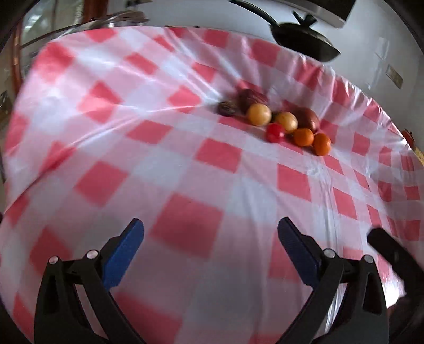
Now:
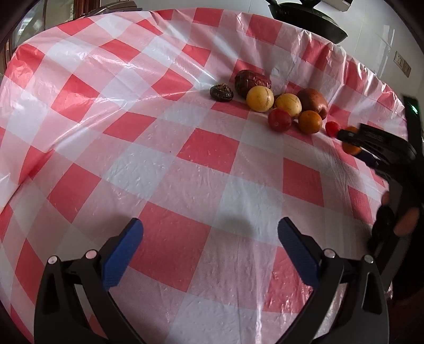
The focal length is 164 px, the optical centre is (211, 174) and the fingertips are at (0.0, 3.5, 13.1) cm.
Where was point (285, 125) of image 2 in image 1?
[280, 138]
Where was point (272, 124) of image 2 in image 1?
[269, 136]
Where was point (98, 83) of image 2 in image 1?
[123, 91]
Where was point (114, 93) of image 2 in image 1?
[135, 102]
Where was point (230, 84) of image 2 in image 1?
[233, 101]
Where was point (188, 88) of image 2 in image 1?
[197, 102]
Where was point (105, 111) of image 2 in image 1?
[126, 117]
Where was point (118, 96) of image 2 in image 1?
[138, 105]
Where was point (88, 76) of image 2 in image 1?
[114, 83]
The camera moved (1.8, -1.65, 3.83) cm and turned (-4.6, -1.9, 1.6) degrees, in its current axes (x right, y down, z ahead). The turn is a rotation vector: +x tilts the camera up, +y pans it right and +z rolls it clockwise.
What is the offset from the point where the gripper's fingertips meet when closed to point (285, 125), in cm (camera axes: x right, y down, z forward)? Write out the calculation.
In image 1: (280, 138)
Lens distortion: too large to triangulate
Depth by eye ≈ 20.1 cm
Right of the camera ≈ 10.2 cm
Down from the camera ≈ -6.7 cm
From the fingertips = (right, down, depth) − fingertips = (10.2, -6.7, 20.1) − (0.0, 3.5, 13.1) = (10.2, -10.2, 7.0) cm
Between the fingers? no
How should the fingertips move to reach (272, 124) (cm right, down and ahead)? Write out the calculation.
In image 1: (269, 136)
Lens distortion: small
Without the rotation = (269, 136) rotated by (4.6, 1.9, -1.6) degrees = (275, 120)
Disparity in y = 120 − 124 = -4 px, too small to triangulate
Depth by eye ≈ 20.6 cm
Right of the camera ≈ 8.4 cm
Down from the camera ≈ -6.9 cm
From the fingertips = (right, down, depth) − fingertips = (8.4, -6.9, 20.6) − (0.0, 3.5, 13.1) = (8.4, -10.4, 7.5) cm
Between the fingers? no
